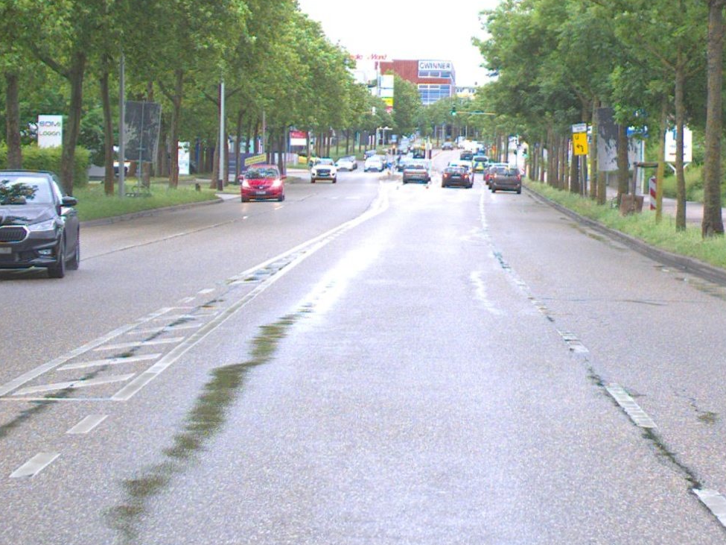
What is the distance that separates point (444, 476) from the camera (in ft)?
41.6

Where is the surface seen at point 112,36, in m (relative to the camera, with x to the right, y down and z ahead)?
(-6.99, -6.53, 71.15)

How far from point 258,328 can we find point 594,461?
33.0 ft

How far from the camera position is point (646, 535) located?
10.7 m

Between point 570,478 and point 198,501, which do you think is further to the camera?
point 570,478

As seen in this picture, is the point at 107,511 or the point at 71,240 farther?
the point at 71,240

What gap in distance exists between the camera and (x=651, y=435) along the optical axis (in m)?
15.0

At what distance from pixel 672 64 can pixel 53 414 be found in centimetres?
4991

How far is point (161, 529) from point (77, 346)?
10450 mm

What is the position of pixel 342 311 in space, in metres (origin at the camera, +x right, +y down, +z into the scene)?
(-0.21, 0.39, 26.01)

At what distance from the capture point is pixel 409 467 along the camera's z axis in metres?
12.9

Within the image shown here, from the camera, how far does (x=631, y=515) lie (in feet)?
37.4

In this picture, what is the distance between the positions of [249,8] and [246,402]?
4878cm

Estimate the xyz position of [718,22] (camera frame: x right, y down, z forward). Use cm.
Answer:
(795, -555, 5674)

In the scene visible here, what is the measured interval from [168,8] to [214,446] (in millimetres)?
51664

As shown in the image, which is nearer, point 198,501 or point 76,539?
point 76,539

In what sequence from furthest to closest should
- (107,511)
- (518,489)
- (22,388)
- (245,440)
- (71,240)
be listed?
1. (71,240)
2. (22,388)
3. (245,440)
4. (518,489)
5. (107,511)

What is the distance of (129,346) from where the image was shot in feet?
68.7

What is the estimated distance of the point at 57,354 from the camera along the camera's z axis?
20.1m

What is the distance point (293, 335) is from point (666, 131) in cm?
4759

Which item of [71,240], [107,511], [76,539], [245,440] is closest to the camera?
[76,539]

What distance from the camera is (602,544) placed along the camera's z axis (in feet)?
34.5

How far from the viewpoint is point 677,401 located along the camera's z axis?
55.3ft
